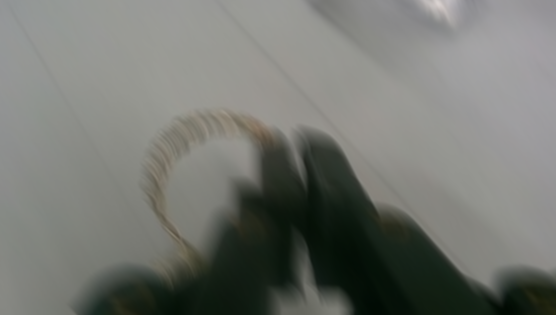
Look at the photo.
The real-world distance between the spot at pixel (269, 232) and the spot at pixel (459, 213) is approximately 4.2 in.
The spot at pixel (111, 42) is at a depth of 7.2 in.
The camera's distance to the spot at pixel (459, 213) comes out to 5.8 in.
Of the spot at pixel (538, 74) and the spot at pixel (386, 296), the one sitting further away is the spot at pixel (538, 74).
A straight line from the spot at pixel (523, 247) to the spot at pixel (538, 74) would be 3.0 in long.
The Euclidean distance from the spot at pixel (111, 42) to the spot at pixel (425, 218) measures 6.8 in.
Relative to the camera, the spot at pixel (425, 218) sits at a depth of 5.8 in.
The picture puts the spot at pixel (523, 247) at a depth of 5.6 in.
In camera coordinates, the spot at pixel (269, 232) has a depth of 2.8 in.
